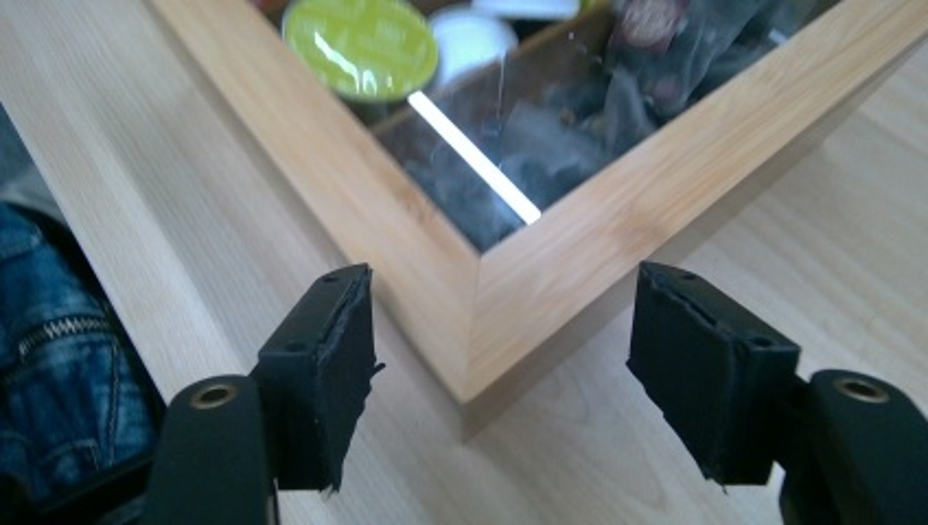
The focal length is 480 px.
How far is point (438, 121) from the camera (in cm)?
15.2
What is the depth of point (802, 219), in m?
0.214
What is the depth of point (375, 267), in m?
0.110
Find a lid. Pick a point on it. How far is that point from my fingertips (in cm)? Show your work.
Where the fingertips would meet: pixel (500, 290), depth ≈ 11.2 cm
Lid: pixel (362, 40), depth ≈ 16.2 cm
Ahead = object depth - fingertip depth = 16.2 - 11.2 = 5.0 cm
Right of the fingertips ≈ -4.3 cm
Down from the fingertips ≈ -8.2 cm
Distance = √(ahead² + right² + down²) = √(5.0² + (-4.3)² + (-8.2)²) = 10.5 cm
